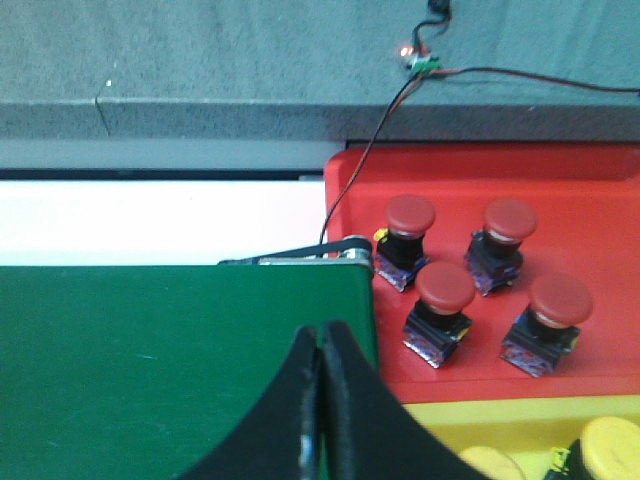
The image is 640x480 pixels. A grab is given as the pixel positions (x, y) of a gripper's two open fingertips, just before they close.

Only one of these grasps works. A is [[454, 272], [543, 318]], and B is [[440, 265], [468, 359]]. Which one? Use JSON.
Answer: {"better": "B", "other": "misses"}

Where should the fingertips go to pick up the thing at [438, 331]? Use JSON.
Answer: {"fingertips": [[396, 296], [483, 324]]}

